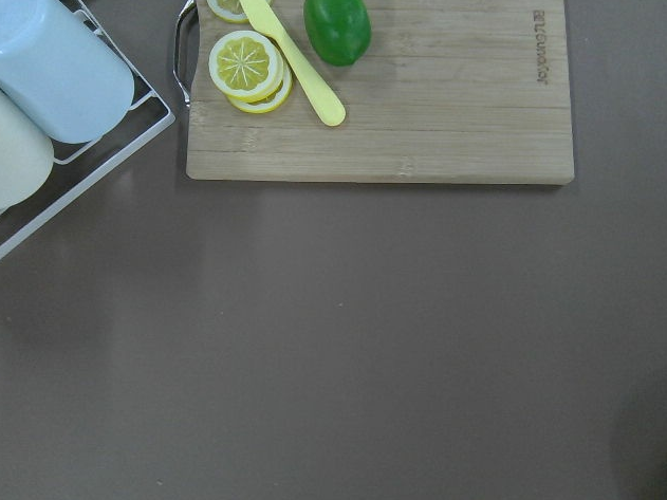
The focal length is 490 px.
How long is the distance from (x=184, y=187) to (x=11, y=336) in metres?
0.188

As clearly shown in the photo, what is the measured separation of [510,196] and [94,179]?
14.16 inches

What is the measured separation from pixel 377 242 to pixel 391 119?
4.17 inches

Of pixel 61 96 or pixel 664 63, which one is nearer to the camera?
pixel 61 96

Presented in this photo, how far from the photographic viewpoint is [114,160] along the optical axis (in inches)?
16.56

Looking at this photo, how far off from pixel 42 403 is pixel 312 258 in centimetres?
24.9

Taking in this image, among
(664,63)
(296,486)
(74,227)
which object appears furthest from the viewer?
(664,63)

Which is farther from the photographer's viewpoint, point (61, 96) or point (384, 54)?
point (384, 54)

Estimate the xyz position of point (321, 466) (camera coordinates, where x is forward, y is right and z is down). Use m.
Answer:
(0.396, -0.009, 0.175)

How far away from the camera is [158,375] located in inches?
15.89

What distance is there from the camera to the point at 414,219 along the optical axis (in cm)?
42.6

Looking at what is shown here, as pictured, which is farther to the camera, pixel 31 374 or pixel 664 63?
pixel 664 63

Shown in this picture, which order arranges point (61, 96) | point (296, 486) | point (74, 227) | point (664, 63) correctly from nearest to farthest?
point (61, 96) → point (296, 486) → point (74, 227) → point (664, 63)

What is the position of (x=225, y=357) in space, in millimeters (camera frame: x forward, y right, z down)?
(407, -89, 89)

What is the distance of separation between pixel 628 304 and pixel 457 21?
0.946 feet

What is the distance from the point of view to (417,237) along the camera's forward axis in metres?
0.424

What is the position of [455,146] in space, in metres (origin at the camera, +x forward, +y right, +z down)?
(0.421, 0.104, -0.089)

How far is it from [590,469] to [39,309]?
1.554 ft

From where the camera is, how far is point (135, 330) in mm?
408

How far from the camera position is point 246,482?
39.3 cm

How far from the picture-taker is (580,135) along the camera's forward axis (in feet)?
1.442

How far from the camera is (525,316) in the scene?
41.6 centimetres

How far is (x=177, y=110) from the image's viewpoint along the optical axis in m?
0.437
